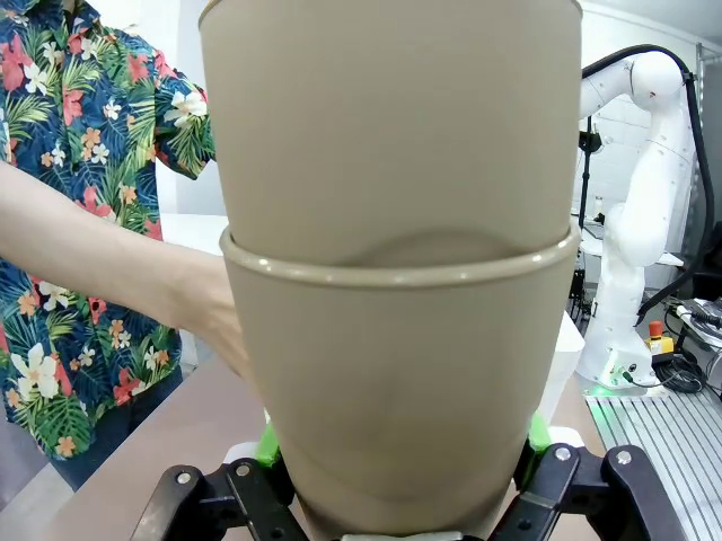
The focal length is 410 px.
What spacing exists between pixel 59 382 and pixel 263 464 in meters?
0.500

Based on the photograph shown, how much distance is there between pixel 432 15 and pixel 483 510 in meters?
0.110

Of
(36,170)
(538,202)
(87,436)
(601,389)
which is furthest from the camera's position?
(601,389)

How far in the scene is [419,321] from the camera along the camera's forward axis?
62mm

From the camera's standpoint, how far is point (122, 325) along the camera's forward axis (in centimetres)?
51.4

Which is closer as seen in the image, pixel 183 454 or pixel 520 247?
pixel 520 247

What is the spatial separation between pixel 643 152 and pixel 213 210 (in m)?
1.523

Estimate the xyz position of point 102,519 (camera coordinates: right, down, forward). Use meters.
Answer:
(-0.270, 0.248, 0.305)

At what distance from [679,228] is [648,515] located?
3.887 meters

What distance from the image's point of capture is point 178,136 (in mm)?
556

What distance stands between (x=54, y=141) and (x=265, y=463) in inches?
18.76

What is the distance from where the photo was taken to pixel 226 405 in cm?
52.1

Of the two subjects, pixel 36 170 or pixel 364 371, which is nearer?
pixel 364 371

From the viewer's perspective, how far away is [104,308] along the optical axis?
0.482 meters

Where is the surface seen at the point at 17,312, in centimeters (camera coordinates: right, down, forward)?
(-41.5, 4.1, 36.1)

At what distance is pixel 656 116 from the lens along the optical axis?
632 millimetres

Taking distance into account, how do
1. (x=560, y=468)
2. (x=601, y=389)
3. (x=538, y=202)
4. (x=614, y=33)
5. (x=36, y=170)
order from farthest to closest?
(x=614, y=33), (x=601, y=389), (x=36, y=170), (x=560, y=468), (x=538, y=202)

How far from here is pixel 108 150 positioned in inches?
17.27

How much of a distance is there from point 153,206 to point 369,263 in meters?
0.578

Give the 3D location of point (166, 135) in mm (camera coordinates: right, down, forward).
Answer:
(-303, -218, 550)

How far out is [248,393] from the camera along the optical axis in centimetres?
55.0

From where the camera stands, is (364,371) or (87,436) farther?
(87,436)

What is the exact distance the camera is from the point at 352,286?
0.199ft
